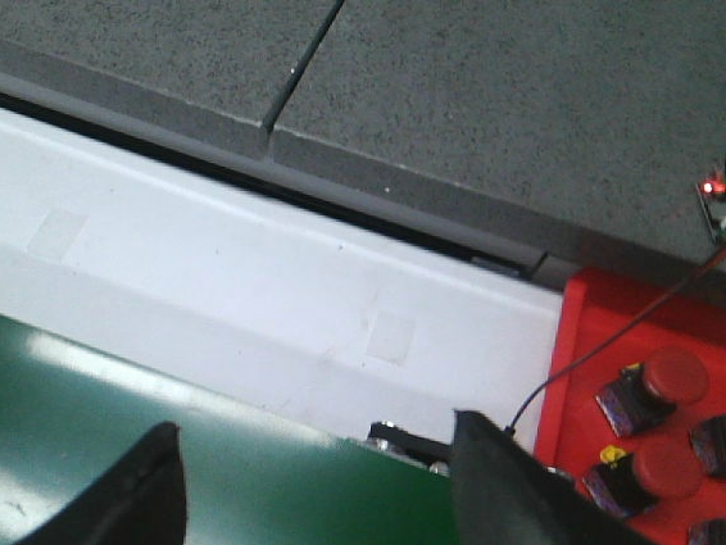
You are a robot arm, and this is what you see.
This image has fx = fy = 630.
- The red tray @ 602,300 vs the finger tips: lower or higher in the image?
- higher
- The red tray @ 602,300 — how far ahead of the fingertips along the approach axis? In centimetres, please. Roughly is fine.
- 35 cm
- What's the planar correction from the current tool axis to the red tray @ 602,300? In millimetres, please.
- 215 mm right / 104 mm down
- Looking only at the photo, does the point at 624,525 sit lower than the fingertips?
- yes
